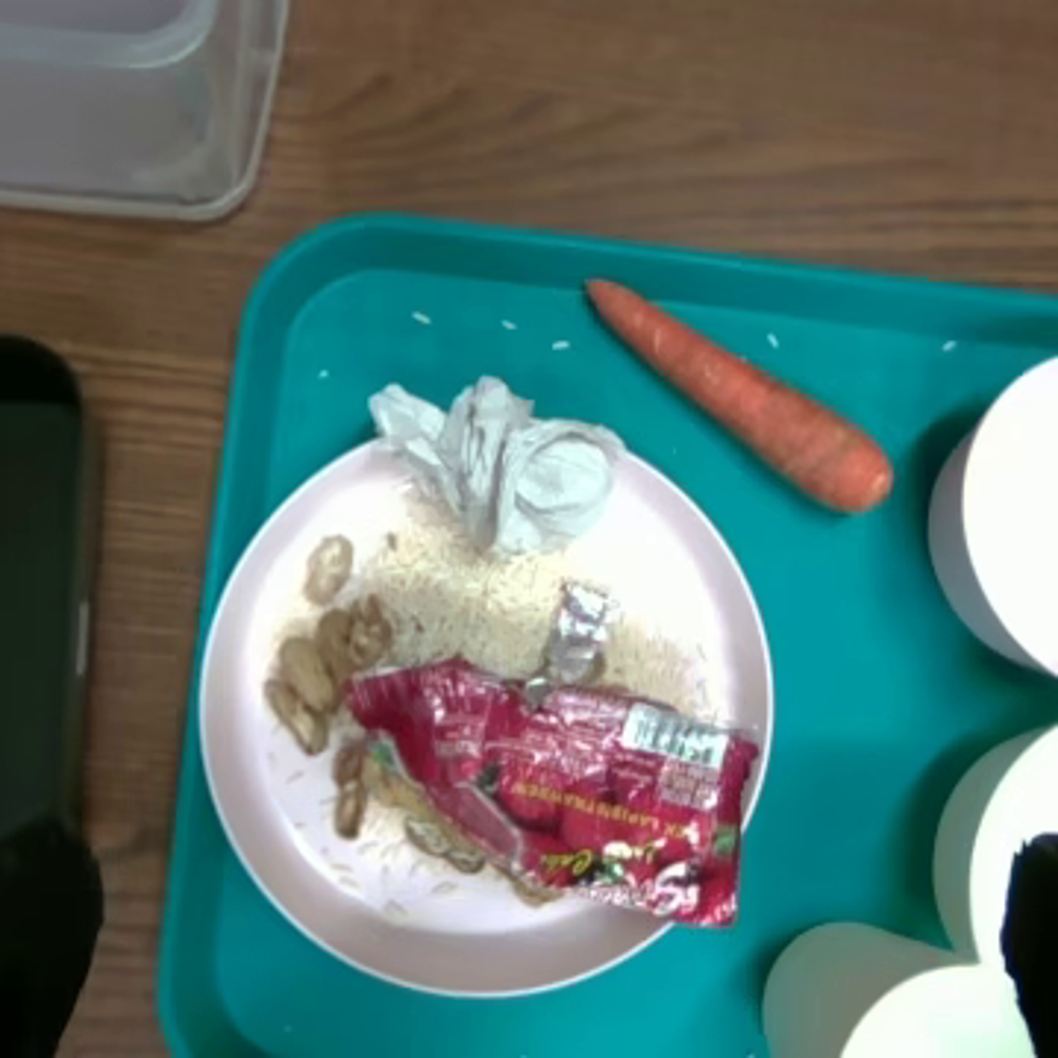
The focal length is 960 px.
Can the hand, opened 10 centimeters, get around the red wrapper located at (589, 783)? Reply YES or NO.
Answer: YES
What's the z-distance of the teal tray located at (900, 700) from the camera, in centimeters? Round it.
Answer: It's 35 centimeters away.
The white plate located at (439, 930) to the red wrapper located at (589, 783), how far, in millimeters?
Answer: Close to 71 millimeters.
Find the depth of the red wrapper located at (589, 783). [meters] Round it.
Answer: It's 0.30 meters away.
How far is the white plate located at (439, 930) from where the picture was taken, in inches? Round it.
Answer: That's 12 inches.
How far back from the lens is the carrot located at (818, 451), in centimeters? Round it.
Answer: Approximately 33 centimeters.
